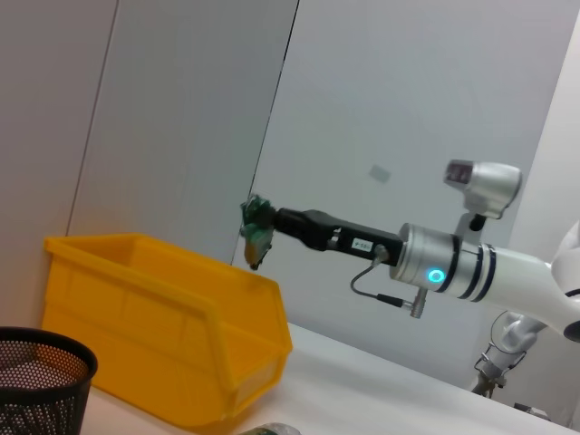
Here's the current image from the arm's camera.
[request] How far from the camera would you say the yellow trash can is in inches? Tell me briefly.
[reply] The distance from the camera to the yellow trash can is 18.3 in.
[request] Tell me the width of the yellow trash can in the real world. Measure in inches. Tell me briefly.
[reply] The real-world width of the yellow trash can is close to 9.4 in.
